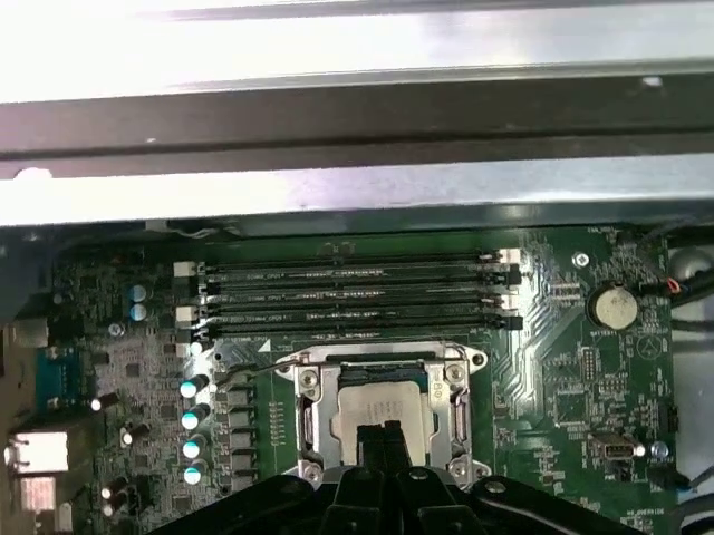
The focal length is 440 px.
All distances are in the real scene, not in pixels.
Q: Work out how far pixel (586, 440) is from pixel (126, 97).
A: I get 23.7 centimetres.
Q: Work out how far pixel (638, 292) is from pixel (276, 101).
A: I get 21.5 centimetres.
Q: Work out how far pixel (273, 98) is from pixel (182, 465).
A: I get 20.6 centimetres.
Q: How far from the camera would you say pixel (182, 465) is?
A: The camera is 21.6 centimetres from pixel (182, 465).
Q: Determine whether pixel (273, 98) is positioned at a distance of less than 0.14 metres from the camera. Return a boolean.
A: True
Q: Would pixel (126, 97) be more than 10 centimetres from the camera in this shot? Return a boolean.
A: False
